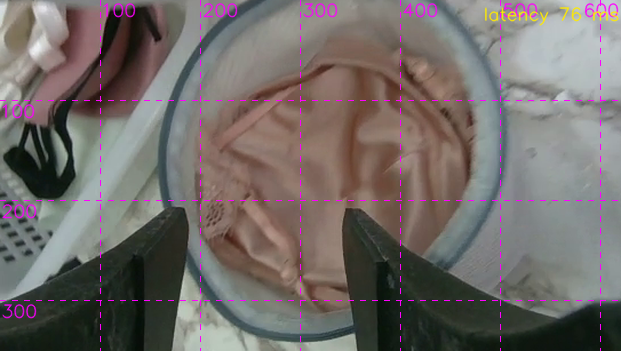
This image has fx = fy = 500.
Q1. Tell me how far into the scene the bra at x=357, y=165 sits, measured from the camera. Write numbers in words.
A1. Twenty-five centimetres

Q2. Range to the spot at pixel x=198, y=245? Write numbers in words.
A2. Twenty-two centimetres

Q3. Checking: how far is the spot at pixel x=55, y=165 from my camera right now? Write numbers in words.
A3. Thirty-eight centimetres

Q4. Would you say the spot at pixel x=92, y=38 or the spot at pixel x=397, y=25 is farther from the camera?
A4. The spot at pixel x=92, y=38

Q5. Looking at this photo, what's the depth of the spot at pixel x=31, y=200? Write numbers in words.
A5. Forty centimetres

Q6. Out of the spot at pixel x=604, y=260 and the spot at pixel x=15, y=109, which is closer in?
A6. The spot at pixel x=604, y=260

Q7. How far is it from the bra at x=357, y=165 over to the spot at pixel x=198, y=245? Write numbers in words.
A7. Nine centimetres

